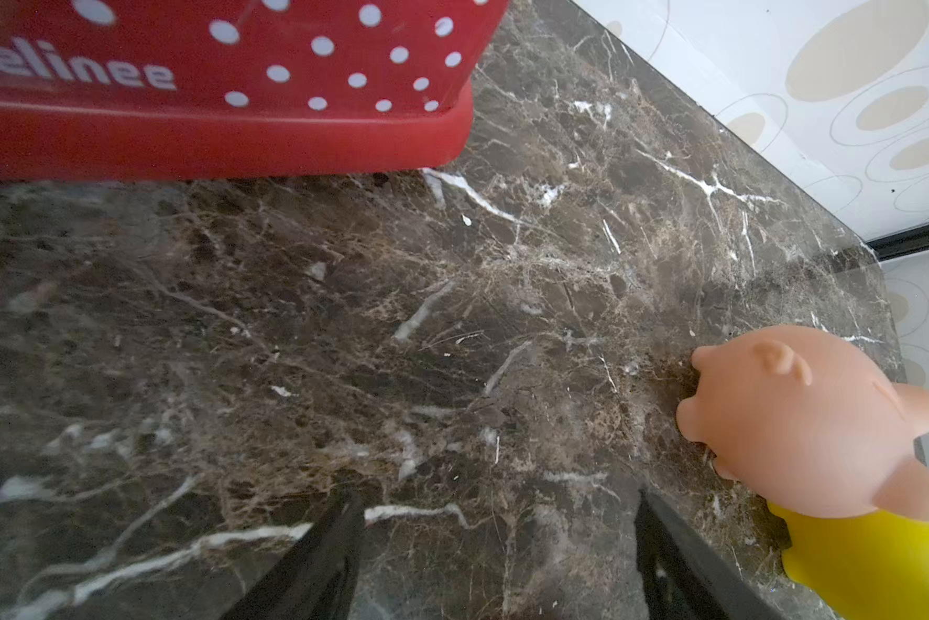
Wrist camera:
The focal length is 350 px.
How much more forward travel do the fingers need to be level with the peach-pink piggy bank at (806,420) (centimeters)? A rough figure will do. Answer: Something like 9 centimeters.
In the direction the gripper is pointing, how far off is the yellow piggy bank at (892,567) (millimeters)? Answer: About 70 millimeters along the axis.
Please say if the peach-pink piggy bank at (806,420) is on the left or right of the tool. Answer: That's right.
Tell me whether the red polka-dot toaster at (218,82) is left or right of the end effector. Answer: Left for the red polka-dot toaster at (218,82).
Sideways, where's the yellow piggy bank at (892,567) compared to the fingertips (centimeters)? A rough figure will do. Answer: 25 centimeters right, roughly.
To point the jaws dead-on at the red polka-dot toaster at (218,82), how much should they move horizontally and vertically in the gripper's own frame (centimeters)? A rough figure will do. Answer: To center the red polka-dot toaster at (218,82) on the tool axis, the gripper moves 8 centimeters left and 10 centimeters up.
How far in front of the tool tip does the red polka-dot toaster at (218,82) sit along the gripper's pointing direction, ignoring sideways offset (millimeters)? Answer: About 61 millimeters along the axis.
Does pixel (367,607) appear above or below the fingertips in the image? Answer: Pixel (367,607) appears below the fingertips in the image.
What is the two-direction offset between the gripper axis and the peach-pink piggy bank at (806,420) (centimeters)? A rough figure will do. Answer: The gripper should go 17 centimeters right and 5 centimeters down.
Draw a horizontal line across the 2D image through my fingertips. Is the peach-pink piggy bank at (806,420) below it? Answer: No.
